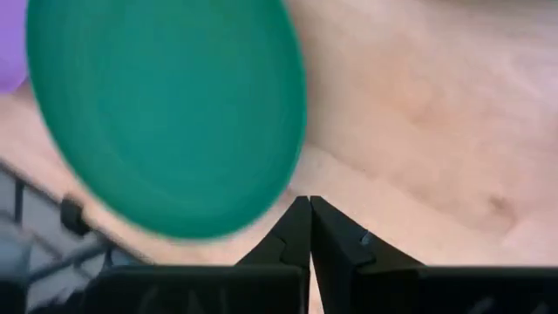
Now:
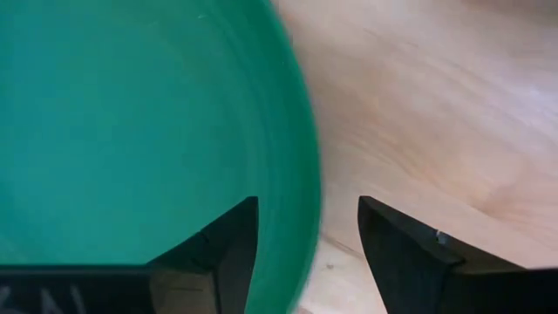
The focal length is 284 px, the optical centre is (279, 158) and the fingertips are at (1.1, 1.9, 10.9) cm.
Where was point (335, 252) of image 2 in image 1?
[325, 156]
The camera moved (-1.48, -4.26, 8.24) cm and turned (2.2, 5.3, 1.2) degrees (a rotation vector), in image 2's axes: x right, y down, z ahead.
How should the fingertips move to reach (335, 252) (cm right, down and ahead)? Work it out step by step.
Same point in image 1: (325, 156)
Lens distortion: small
With the camera's turn undone = (325, 156) rotated by (-2.2, -5.3, -1.2) degrees = (298, 166)
Shift in y = 166 - 252 = -86 px
Pixels from centre = 166 - 158 = 8 px
Depth = (focal length * move down - pixels from centre * move ahead) / shift = (284 * (-4.26) - 8 * 8.24) / (-86) = (-1209.84 - 65.92) / (-86) = -1275.76 / (-86) = 14.8 cm
Right of the camera = (x - centre x) * depth / focal length = (335 - 279) * 14.8 / 284 = 2.9 cm
Down from the camera = (y - centre y) * depth / focal length = (252 - 158) * 14.8 / 284 = 4.9 cm
Offset = (right, down, depth) - fingertips = (2.9, 4.9, 14.8) - (1.1, 1.9, 10.9) = (1.8, 3.0, 3.9) cm
Would closing now pinch that exact spot? no
